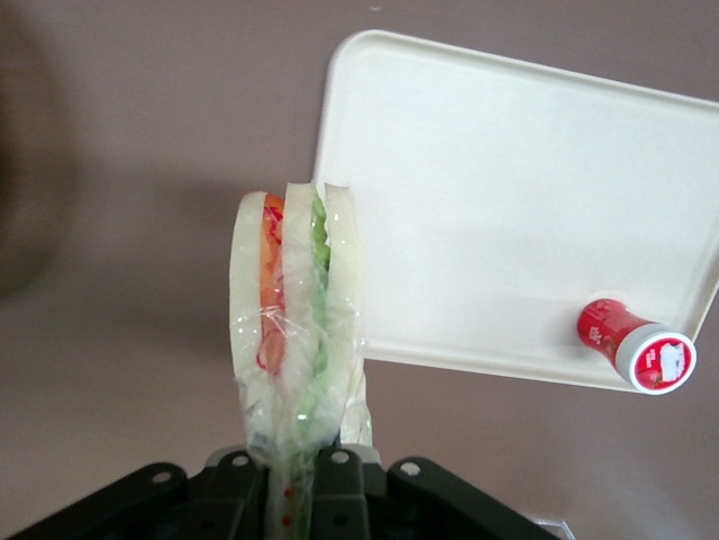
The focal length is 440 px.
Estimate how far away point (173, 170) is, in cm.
35.4
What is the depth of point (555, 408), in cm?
44.0
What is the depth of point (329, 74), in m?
0.339
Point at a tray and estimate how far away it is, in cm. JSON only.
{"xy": [525, 191], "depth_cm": 37.2}
